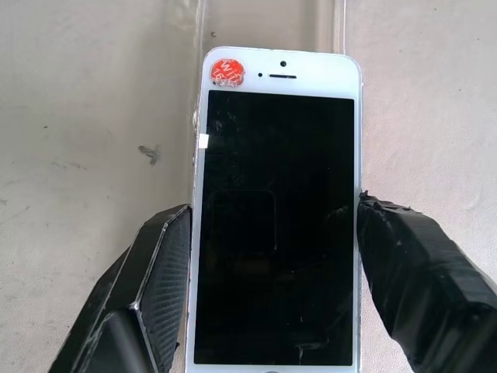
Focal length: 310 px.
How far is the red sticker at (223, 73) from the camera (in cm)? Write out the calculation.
Physical size ≈ 1.1 cm
Opposite edges: (211, 73), (243, 73)
Size in the image = 243 - 211 = 32 px
Distance = focal length · physical size / size in the image = 310 · 1.1 / 32 = 10.7 cm
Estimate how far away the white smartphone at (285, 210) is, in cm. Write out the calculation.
Physical size ≈ 5.2 cm
Opposite edges: (193, 210), (355, 211)
Size in the image = √((355 - 193)² + (211 - 210)²) = 162 px
Distance = focal length · physical size / size in the image = 310 · 5.2 / 162 = 10.0 cm
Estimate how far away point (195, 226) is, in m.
0.099
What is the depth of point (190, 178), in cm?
11.1
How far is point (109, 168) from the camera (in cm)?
11.0
